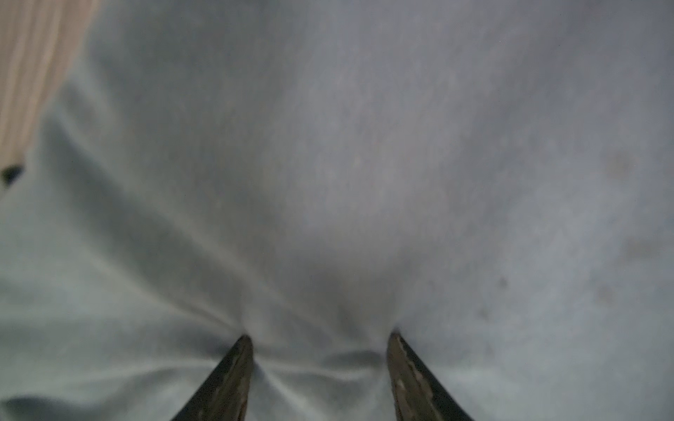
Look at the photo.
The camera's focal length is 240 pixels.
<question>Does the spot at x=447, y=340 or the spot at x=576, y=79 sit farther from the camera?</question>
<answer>The spot at x=447, y=340</answer>
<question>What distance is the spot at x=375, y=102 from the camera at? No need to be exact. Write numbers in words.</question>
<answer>Eight centimetres</answer>
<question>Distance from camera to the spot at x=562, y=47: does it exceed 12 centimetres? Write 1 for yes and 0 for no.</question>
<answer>0</answer>
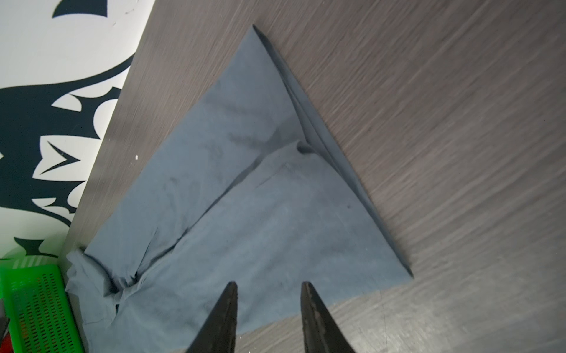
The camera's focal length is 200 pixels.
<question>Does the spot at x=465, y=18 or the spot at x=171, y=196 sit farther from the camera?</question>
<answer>The spot at x=171, y=196</answer>
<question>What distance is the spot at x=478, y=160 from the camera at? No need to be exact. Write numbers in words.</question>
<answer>Twelve centimetres</answer>
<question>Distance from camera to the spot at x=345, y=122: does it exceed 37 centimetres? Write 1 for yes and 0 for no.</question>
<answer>0</answer>
